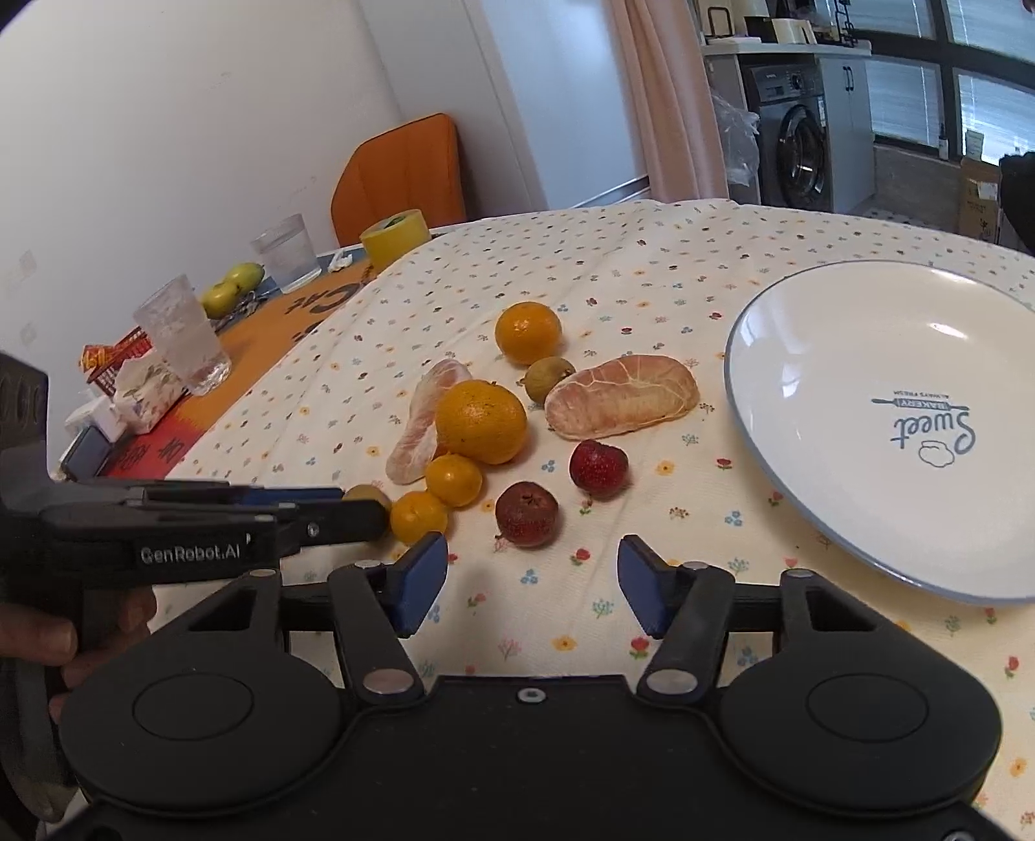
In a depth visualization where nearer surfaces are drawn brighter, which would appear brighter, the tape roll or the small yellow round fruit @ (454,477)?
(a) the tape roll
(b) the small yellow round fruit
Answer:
b
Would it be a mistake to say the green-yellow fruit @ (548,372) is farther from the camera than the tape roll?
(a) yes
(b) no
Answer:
a
